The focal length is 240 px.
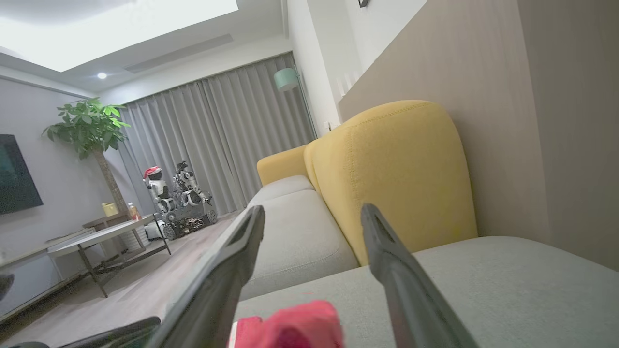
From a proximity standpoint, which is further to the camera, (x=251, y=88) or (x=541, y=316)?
(x=251, y=88)

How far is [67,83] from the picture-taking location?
3.010 metres

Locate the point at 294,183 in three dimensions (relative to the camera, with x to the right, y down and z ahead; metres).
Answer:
(-0.145, -0.099, 2.214)

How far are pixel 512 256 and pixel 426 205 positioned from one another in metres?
0.216

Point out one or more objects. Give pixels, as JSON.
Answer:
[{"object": "red garment", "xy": [295, 323]}]

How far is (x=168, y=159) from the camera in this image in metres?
3.738

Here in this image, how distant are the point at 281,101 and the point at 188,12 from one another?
5.115 feet

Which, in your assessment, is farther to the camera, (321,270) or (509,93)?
(321,270)

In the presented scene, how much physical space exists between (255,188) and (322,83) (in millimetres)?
2233

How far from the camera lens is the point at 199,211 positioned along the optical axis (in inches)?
133.56

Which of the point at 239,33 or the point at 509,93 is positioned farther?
the point at 239,33

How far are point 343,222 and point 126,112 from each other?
14.184 ft

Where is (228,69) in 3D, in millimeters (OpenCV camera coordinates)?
(-1230, -1877, 3549)

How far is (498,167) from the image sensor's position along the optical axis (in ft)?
1.686

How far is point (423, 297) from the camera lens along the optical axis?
0.064 meters

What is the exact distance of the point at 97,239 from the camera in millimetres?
1774

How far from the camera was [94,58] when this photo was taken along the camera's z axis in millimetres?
2714

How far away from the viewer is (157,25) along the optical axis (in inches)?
100.99
